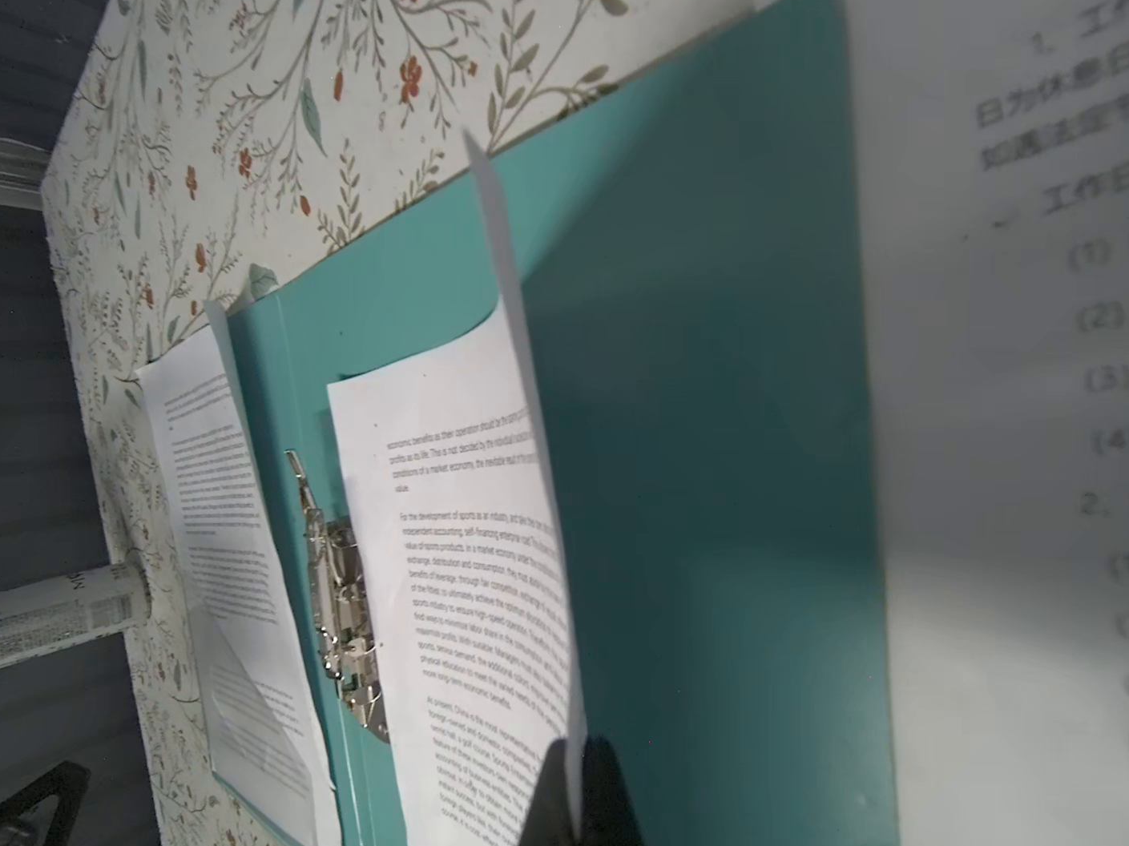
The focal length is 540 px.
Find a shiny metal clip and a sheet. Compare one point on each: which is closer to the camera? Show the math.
Shiny metal clip: at (340, 618), depth ≈ 24.1 cm
Sheet: at (255, 691), depth ≈ 35.0 cm
Compare the depths: 24.1 < 35.0
Closer to the camera: shiny metal clip
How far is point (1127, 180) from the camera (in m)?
0.085
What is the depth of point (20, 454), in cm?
55.9
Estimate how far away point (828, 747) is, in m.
0.124
